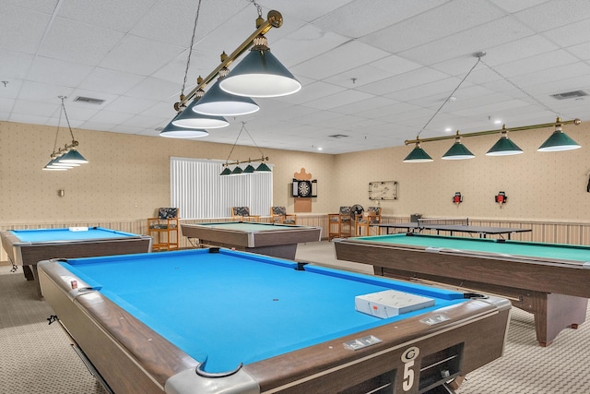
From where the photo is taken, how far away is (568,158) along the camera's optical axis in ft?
26.0

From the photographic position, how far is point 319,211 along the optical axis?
497 inches

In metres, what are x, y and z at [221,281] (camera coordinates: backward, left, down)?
(-2.35, 0.43, 0.50)

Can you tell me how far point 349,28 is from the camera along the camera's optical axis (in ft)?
11.6

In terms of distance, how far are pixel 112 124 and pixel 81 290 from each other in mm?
6541

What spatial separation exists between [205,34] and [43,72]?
7.58 ft

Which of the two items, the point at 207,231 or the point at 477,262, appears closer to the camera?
the point at 477,262

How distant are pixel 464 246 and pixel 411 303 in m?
2.94

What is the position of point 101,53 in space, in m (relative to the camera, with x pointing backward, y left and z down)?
(-4.07, 1.96, -1.45)

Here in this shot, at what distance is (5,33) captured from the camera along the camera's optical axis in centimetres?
353

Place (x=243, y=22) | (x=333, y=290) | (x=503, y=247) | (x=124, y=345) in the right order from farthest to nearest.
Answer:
(x=503, y=247) → (x=243, y=22) → (x=333, y=290) → (x=124, y=345)

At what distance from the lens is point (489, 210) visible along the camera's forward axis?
360 inches

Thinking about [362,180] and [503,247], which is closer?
[503,247]

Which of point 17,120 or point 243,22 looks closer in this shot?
point 243,22

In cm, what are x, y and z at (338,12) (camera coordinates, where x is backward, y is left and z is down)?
(-324, -35, -149)

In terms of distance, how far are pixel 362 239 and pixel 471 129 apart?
5.14 m

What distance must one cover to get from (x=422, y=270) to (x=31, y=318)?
4.12 metres

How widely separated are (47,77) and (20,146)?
3770 millimetres

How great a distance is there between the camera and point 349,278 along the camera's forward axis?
2.35m

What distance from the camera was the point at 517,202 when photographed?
8664 millimetres

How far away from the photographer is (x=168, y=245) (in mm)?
8812

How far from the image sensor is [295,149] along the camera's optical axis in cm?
1161

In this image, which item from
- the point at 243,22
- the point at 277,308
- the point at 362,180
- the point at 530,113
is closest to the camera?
the point at 277,308
